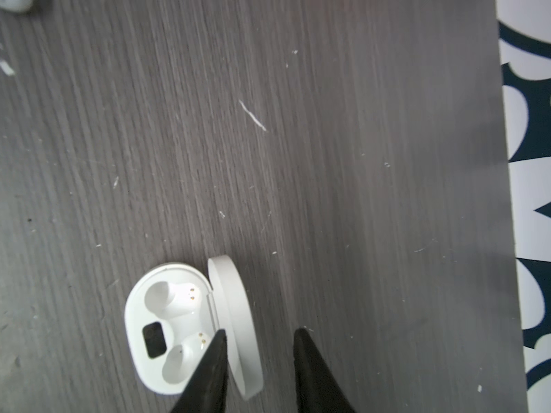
Q: When you look at this photo, can you tell me which of the two, the spot at pixel (357, 398) or the spot at pixel (108, 85), is positioned farther away from the camera that took it? Return JSON.
A: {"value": "spot at pixel (357, 398)"}
Q: Camera distance of the spot at pixel (401, 374)? I need it in cm. Return JSON.
A: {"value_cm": 21.2}
Q: Is the spot at pixel (194, 141) at a shallower depth than the spot at pixel (440, 197)? Return JSON.
A: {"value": true}
Q: is the spot at pixel (135, 183) further away than 19 centimetres from cam
Return JSON.
A: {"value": false}
Q: From where this photo was taken, how far away is the spot at pixel (186, 55)? I need it in cm. Return JSON.
A: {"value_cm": 13.1}
Q: For the log: distance between the spot at pixel (135, 183) and the spot at pixel (186, 55)? I need it in cm. Return JSON.
A: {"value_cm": 7.5}
